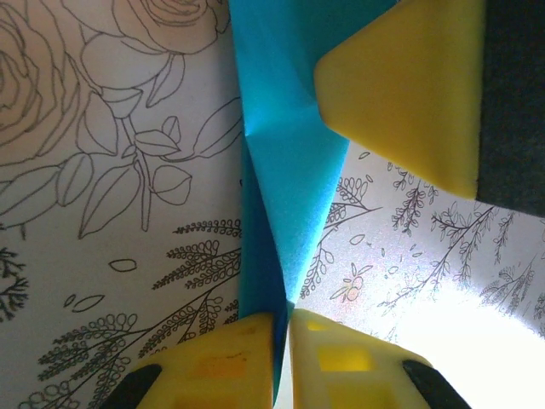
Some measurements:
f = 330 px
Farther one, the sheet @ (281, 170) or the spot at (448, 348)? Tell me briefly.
the spot at (448, 348)

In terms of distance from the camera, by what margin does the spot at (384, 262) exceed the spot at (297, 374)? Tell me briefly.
The gap is 5.8cm.

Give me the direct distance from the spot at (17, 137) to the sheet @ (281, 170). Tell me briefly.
Somewhere around 5.6cm.

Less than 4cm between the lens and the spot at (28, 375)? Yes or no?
No.

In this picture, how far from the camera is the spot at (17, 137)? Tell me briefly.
It's about 6.0cm away.

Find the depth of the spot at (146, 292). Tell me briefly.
That's 7.6cm.

